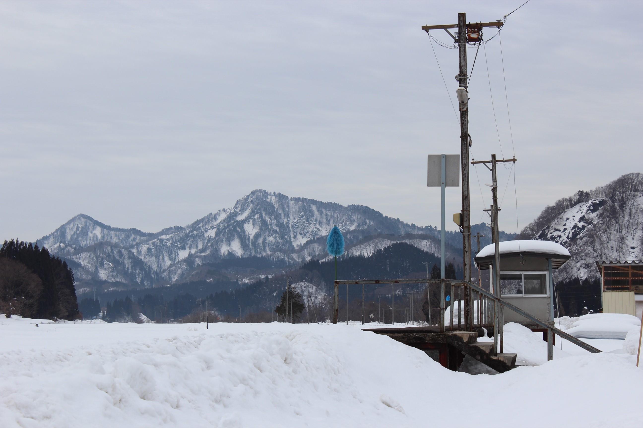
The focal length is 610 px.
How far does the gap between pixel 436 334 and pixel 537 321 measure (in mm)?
1844

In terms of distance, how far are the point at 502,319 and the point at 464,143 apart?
682cm

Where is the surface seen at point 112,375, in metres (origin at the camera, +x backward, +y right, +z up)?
(-5.50, -1.88, -1.45)

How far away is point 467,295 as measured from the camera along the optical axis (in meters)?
15.2

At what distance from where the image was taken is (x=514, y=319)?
928 inches

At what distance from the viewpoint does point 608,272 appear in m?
51.0

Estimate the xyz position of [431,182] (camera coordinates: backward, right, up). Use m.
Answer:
(-12.86, 2.30, 0.67)

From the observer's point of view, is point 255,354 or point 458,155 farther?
point 458,155

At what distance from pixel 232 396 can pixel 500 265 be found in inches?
814

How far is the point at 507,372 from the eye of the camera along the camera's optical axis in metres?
10.4

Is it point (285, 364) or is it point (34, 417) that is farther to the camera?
point (285, 364)

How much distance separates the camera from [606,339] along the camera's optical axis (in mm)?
30141

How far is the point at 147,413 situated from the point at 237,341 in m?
2.89

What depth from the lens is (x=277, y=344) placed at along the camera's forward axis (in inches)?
320

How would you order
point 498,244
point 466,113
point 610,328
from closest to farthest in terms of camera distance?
point 466,113
point 498,244
point 610,328

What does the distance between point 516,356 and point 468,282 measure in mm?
1746

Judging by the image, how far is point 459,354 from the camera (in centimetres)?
1343

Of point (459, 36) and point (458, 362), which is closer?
point (458, 362)

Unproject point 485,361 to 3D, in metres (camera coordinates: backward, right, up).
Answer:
(-11.45, 3.07, -2.76)

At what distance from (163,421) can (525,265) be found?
2161 centimetres

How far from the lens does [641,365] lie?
8.99 metres

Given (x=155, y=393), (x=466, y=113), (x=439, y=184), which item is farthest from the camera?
(x=466, y=113)

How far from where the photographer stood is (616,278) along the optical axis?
5019cm
